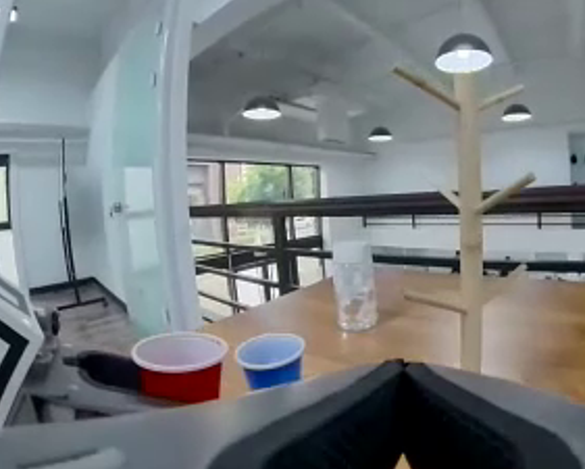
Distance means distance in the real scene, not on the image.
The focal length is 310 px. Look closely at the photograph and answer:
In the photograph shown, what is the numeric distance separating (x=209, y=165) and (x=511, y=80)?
6.073 meters

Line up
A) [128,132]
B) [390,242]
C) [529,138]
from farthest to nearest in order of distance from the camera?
[390,242] > [529,138] > [128,132]

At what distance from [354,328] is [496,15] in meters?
4.967

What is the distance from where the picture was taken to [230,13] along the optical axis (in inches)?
66.67

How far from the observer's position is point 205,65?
185.73 inches

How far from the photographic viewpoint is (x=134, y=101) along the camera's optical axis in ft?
6.368

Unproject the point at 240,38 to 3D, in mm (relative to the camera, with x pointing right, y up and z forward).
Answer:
(-883, 2710, 4148)

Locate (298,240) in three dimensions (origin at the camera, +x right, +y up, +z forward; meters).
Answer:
(0.127, -0.137, 7.056)

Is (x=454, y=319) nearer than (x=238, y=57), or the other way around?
(x=454, y=319)

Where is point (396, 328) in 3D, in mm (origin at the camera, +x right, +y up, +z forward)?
(168, -163, 505)

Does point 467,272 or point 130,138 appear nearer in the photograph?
point 467,272

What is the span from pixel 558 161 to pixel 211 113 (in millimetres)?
6373

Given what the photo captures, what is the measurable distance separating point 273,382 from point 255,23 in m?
4.525

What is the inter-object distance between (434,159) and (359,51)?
3053 millimetres

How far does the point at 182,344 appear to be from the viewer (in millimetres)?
283

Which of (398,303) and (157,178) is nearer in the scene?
(398,303)

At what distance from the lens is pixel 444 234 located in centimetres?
630.9

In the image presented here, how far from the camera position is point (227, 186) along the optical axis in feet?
20.266

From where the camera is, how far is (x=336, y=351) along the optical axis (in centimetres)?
46.4

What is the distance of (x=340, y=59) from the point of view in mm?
4806

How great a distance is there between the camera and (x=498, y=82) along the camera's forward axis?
15.837ft

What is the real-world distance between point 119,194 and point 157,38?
1.084 m

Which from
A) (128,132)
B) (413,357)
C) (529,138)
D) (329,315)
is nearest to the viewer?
(413,357)
